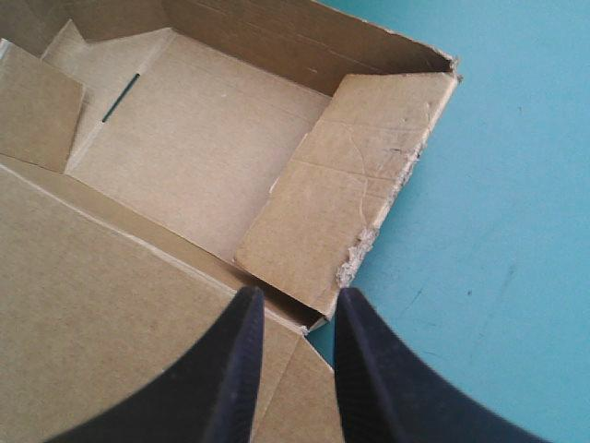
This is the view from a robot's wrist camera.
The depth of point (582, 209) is 372 millimetres.
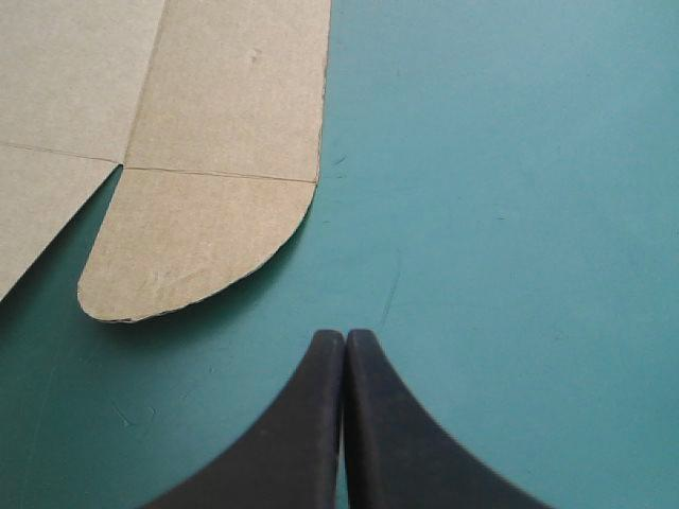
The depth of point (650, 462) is 198 millimetres.
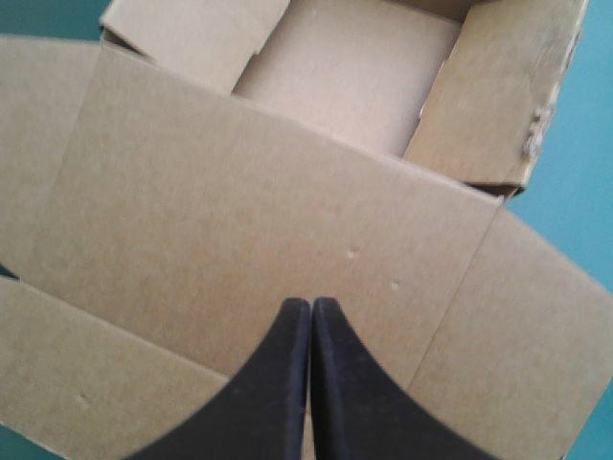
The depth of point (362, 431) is 66 millimetres.
